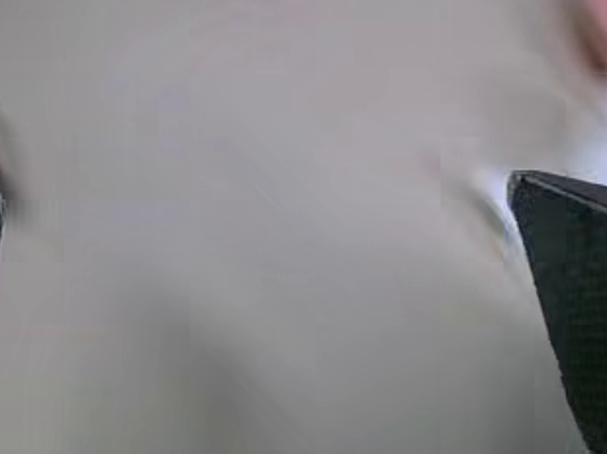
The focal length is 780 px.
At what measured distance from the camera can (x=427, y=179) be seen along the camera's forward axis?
0.23 m

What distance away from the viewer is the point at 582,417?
0.09m

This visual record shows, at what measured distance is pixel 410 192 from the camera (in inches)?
8.91

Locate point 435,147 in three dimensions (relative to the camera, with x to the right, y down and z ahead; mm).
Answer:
(39, -24, 240)

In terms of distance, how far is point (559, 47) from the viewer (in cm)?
28.0

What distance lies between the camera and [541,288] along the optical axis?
10.1 cm

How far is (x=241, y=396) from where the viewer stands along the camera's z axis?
0.577 ft

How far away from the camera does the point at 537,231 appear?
0.10 meters

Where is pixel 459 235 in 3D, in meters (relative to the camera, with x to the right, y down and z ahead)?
(0.041, 0.002, 0.219)

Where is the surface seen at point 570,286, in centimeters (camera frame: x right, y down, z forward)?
(3.0, 0.6, 9.3)

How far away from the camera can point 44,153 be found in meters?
0.21

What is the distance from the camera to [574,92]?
26.4cm
